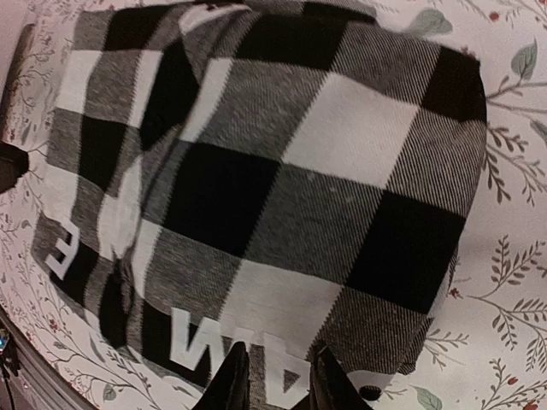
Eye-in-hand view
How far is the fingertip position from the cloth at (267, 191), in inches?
~2.3 inches
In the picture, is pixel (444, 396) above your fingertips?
no
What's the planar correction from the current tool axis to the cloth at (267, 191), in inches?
left by 0.2 inches; up by 1.8 inches
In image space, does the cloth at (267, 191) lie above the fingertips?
yes
